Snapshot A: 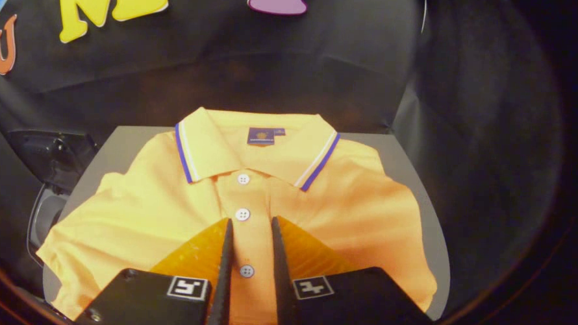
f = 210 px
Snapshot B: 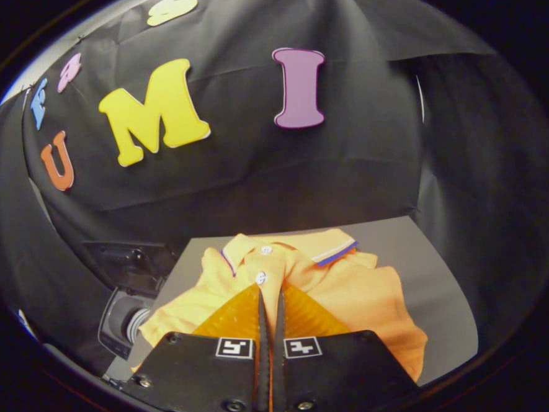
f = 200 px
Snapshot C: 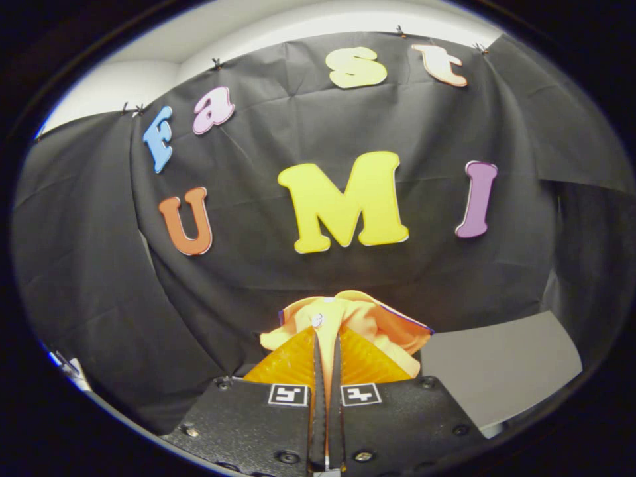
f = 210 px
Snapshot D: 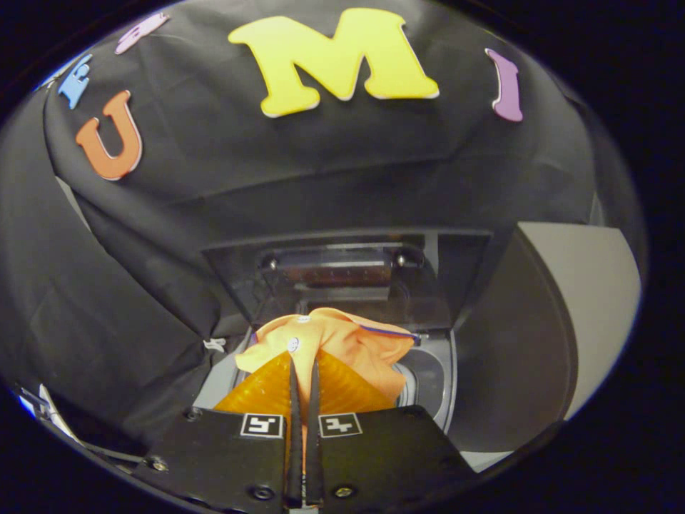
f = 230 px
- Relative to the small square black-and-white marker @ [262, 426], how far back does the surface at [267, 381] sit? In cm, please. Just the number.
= 4.3
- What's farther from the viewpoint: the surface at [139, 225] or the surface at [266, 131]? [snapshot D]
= surface at [139, 225]
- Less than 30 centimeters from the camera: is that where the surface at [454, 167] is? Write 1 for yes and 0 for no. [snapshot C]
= 0
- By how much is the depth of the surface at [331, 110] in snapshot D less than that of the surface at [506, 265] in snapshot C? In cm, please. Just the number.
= 20.2
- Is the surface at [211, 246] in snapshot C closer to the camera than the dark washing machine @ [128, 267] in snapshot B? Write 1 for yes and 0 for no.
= 0
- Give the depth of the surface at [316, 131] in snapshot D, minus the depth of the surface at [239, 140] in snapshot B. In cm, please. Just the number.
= -12.6
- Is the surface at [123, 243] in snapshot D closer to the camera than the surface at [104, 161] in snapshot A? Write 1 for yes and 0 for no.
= 0
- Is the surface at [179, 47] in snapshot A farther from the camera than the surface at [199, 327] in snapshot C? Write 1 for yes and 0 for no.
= 0
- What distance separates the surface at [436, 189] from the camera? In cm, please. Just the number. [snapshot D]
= 53.5
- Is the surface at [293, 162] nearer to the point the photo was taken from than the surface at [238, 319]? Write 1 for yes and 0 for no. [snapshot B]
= 0
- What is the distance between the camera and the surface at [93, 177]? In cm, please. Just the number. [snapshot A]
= 16.2
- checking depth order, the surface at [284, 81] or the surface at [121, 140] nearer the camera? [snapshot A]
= surface at [121, 140]
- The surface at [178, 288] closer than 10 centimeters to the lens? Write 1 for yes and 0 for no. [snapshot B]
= 0
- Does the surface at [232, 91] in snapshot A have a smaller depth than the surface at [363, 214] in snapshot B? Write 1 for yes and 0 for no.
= 1
